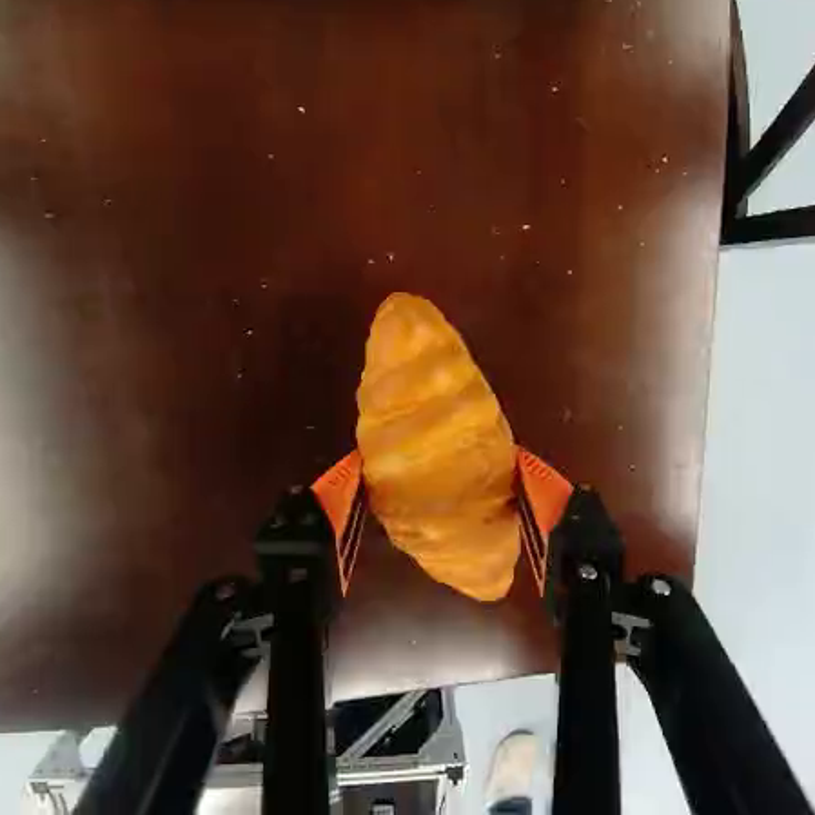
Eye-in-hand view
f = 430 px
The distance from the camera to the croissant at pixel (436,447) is 6.4 inches.
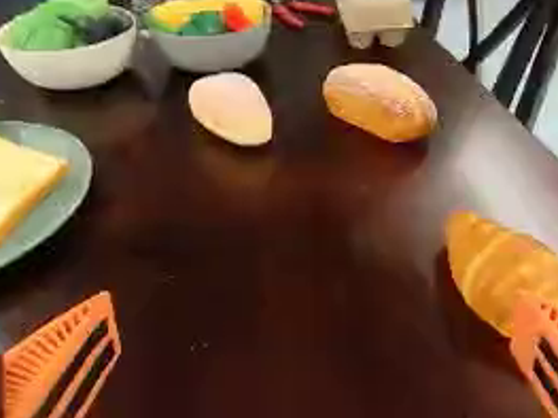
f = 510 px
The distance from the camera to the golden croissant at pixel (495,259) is 13.7 inches.
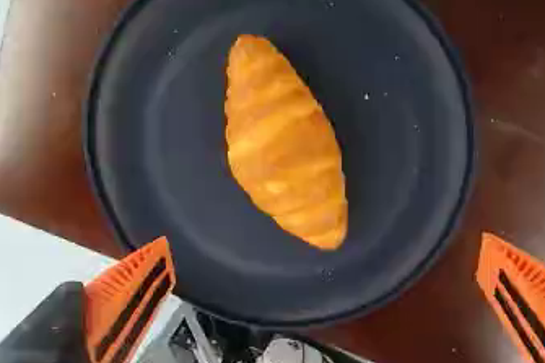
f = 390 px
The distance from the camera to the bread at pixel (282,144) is 8.7 inches.
